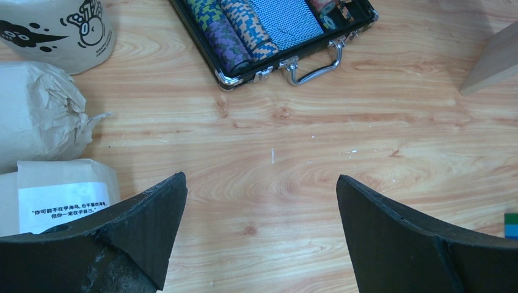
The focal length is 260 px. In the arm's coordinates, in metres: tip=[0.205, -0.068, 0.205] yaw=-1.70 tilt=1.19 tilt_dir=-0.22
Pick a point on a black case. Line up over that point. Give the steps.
Black case: pixel (333, 39)
Where the gripper would land: (225, 205)
Gap right in the image: about 0.150 m
Gap up in the image: about 0.250 m
Image right, in the arm's axes = (cos(yaw), sin(yaw)) = (cos(-1.70), sin(-1.70)) = (-0.129, -0.992)
Image up, in the arm's axes = (-sin(yaw), cos(yaw)) = (0.992, -0.129)
Move = gap right * image right + gap up * image up = 0.150 * (-0.129, -0.992) + 0.250 * (0.992, -0.129) = (0.229, -0.181) m
Target = tip + move = (0.205, -0.068) + (0.229, -0.181) = (0.434, -0.249) m
Distance to move = sqrt(0.229^2 + (-0.181)^2) = 0.292 m
Lined up before moving (within 0.02 m)? 0.292 >= 0.02, so no
